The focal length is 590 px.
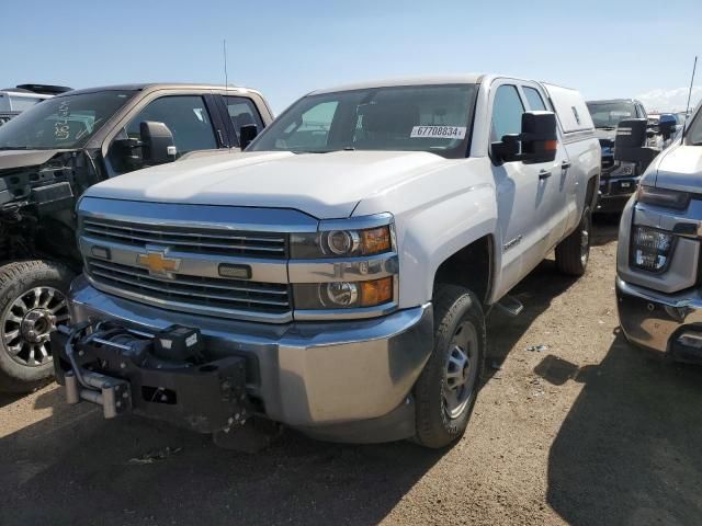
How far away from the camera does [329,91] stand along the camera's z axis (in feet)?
14.7

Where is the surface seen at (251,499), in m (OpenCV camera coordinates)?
(-0.48, 1.13, 2.81)

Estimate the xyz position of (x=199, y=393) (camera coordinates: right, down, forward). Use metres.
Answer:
(-0.60, 0.52, 2.31)

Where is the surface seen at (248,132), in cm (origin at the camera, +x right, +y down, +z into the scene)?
(-82, -105, 469)

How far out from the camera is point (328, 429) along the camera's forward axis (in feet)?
8.55

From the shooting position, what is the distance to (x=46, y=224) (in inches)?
168

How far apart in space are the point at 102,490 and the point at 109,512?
202 mm

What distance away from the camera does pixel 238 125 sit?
5766mm

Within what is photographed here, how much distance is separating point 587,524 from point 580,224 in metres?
4.00

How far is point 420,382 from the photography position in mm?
2719

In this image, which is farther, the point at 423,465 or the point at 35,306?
the point at 35,306

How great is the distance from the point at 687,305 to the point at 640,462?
0.85 m

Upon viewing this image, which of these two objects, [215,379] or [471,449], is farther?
[471,449]

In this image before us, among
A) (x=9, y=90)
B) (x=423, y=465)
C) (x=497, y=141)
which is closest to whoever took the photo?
(x=423, y=465)

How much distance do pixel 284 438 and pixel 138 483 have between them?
2.63 feet

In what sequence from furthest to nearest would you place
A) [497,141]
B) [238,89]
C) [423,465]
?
[238,89], [497,141], [423,465]

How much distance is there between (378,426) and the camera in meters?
2.66

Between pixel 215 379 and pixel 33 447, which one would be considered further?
pixel 33 447

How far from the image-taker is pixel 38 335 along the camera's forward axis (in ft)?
13.1

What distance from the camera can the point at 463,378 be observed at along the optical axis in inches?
125

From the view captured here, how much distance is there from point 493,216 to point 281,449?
1758 mm

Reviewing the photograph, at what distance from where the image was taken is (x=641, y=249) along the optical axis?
3.32m

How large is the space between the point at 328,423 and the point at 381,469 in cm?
71
